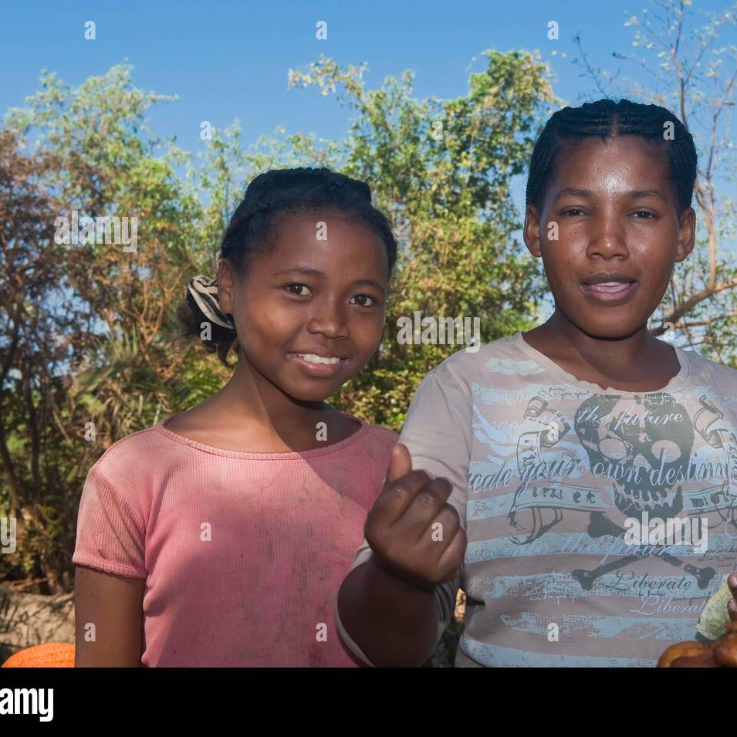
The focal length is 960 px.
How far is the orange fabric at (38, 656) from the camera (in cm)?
287.1
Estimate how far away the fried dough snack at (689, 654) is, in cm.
151.6
